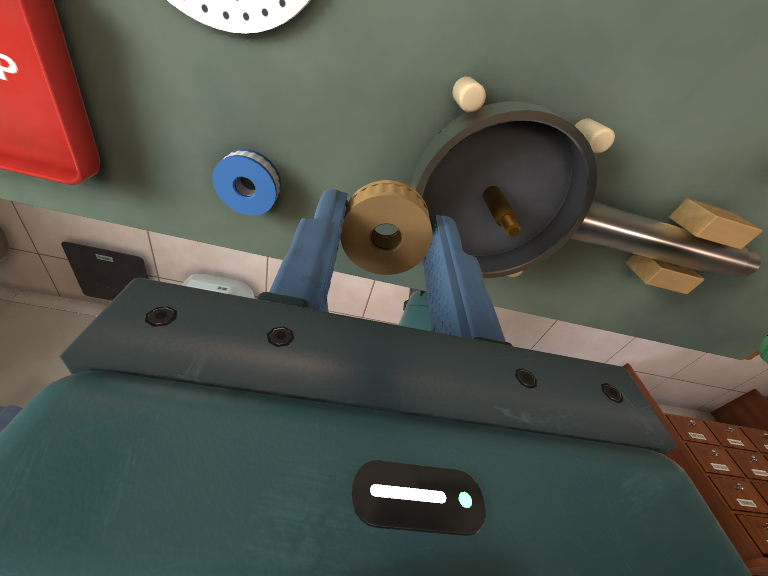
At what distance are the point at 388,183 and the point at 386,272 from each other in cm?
4.0

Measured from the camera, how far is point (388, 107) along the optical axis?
0.633 ft

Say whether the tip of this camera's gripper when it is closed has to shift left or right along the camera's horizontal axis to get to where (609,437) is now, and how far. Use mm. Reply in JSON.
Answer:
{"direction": "right", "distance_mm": 42}

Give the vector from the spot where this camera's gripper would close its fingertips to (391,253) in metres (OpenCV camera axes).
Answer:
(0.002, 0.015, -0.005)

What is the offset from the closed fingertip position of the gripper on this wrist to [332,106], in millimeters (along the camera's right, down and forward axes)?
(-32, -79, 43)

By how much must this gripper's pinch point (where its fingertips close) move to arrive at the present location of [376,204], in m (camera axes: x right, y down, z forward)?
(-0.004, -0.003, -0.021)

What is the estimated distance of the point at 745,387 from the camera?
1928 mm

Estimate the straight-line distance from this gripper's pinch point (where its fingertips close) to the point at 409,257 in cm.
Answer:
2.0

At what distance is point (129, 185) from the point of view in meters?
0.226

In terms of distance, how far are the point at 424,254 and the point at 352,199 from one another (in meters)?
0.040

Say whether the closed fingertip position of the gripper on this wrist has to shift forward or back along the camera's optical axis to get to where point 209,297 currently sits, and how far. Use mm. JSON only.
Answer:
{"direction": "back", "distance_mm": 87}

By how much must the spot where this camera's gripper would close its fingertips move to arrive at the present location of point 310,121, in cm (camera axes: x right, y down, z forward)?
(-4.7, -7.2, 4.9)

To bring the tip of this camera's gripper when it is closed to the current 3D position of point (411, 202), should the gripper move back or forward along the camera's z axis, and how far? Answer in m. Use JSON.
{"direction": "back", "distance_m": 0.021}

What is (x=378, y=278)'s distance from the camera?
0.915 feet

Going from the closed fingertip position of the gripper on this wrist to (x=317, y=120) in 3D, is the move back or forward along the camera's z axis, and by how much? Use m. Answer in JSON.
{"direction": "forward", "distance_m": 0.048}

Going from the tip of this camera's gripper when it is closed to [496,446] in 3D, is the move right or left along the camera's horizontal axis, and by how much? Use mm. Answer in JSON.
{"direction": "right", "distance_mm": 17}

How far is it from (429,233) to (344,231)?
36 mm

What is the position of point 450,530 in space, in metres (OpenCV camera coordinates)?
(0.009, 0.032, 0.042)

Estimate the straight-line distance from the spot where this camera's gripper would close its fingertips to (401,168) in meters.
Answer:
0.085

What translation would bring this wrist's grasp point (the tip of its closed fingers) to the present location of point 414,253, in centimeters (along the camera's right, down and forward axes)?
(1.2, 1.5, -0.5)
